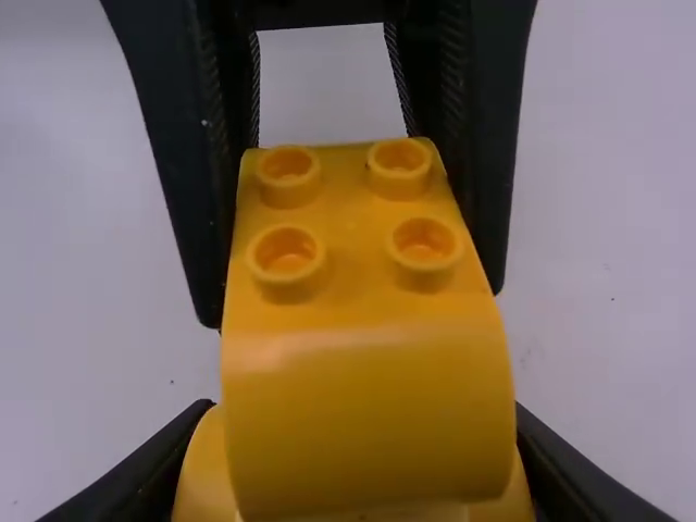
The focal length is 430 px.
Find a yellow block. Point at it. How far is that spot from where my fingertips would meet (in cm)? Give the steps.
Where the fingertips would meet: pixel (352, 422), depth ≈ 9.5 cm
Yellow block: pixel (368, 399), depth ≈ 4.6 cm
Forward = object depth - fingertip depth = 4.6 - 9.5 = -4.9 cm
Right of the fingertips ≈ 0.1 cm
Down from the fingertips ≈ -2.1 cm
Straight-line distance = sqrt(forward^2 + right^2 + down^2) = sqrt((-4.9)^2 + 0.1^2 + (-2.1)^2) = 5.3 cm
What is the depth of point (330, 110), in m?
0.180
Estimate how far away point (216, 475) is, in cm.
6.3
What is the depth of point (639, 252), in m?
0.132
